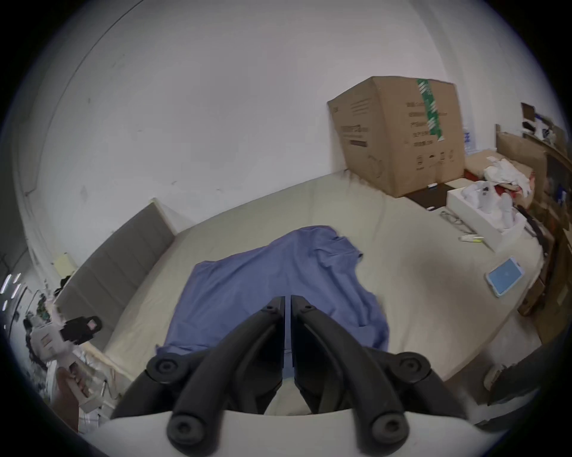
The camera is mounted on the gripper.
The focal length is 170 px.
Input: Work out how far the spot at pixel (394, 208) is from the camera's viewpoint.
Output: Approximately 55.7 cm.
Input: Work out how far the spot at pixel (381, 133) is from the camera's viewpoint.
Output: Approximately 52.9 cm.
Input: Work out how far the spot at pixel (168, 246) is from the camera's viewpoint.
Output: Approximately 114.2 cm.
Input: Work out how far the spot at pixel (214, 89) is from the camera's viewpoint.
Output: Approximately 80.0 cm.
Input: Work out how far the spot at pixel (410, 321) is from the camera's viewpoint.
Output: Approximately 23.9 cm.
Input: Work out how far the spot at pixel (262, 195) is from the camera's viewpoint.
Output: Approximately 121.5 cm.
